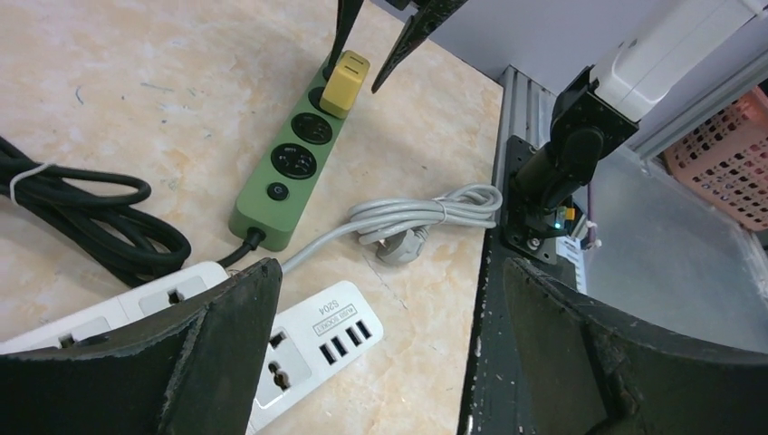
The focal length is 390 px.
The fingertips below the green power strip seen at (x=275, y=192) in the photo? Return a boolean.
True
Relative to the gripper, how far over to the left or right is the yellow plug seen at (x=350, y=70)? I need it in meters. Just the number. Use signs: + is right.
-0.034
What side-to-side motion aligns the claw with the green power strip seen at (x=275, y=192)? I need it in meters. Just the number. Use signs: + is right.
-0.084
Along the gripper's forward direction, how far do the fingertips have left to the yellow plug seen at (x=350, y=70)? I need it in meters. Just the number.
0.230
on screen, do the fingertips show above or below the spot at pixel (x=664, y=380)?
Above
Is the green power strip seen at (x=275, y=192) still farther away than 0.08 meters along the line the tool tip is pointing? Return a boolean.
True
